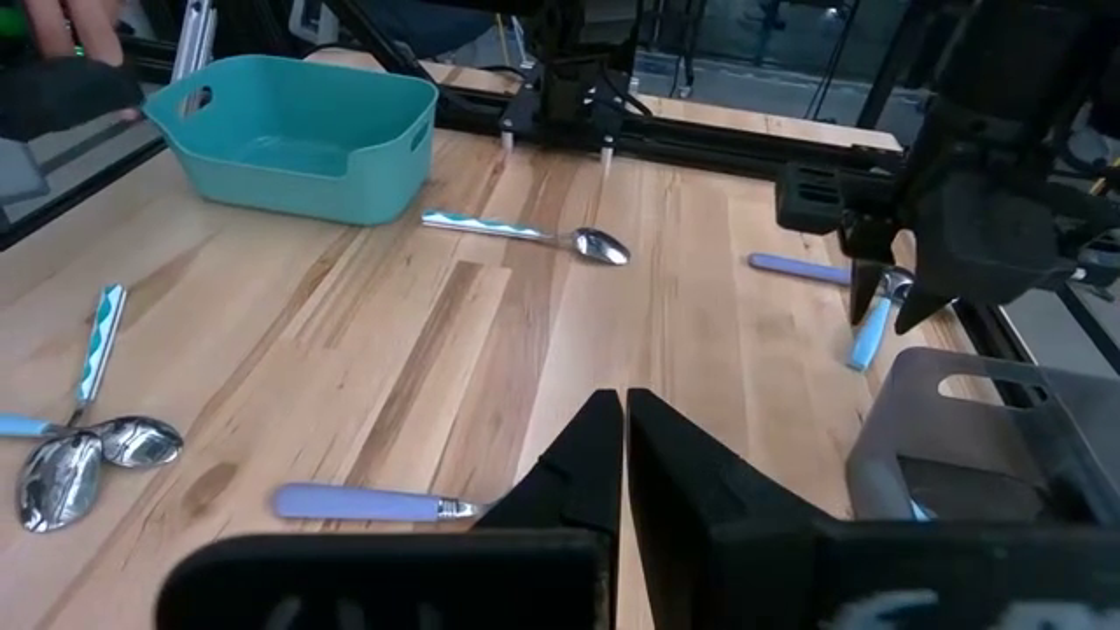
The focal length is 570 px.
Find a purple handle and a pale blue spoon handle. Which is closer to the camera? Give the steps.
Purple handle: at (301, 499), depth ~ 29.0 cm
Pale blue spoon handle: at (868, 338), depth ~ 41.9 cm
Comparison: 29.0 < 41.9
Closer to the camera: purple handle
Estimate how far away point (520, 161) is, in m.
0.585
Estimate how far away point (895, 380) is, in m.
0.301
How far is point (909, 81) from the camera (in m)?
3.253
